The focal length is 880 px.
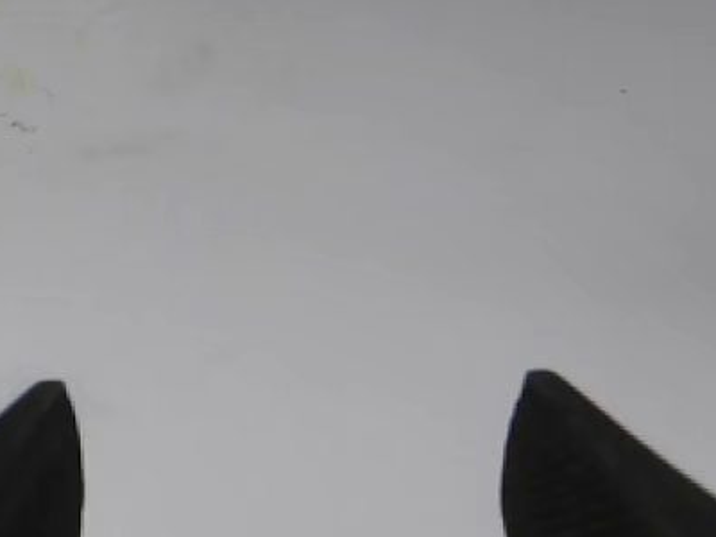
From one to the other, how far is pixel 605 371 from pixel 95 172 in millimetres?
250

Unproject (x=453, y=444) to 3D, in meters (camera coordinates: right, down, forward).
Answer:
(0.038, 0.070, 0.353)

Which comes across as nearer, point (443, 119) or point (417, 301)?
point (417, 301)

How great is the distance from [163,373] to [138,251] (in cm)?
6.5

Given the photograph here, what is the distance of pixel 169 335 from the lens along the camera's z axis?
1.199 feet

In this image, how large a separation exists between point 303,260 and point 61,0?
0.731ft

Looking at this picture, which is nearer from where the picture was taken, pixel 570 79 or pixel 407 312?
pixel 407 312

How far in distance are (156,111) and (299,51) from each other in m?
0.093

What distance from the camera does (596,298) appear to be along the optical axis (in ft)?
1.339

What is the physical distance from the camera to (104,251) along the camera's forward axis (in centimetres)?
38.7

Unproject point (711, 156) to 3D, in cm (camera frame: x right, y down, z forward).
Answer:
(18.5, -5.9, 47.6)

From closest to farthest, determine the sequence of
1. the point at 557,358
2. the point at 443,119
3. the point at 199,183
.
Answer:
1. the point at 557,358
2. the point at 199,183
3. the point at 443,119

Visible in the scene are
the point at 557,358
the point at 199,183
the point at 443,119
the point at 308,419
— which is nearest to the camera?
the point at 308,419

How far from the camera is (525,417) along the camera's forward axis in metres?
0.113

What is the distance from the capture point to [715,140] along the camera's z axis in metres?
0.484

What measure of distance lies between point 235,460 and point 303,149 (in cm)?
17.2

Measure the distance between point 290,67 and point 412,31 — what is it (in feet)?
0.264

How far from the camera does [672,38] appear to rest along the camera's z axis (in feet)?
1.758

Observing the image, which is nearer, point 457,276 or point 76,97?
point 457,276

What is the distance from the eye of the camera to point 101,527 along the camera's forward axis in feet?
1.027

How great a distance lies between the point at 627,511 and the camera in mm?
87

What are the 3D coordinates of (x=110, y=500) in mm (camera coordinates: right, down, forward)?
(-91, 85, 319)

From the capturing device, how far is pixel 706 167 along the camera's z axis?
47.1 centimetres
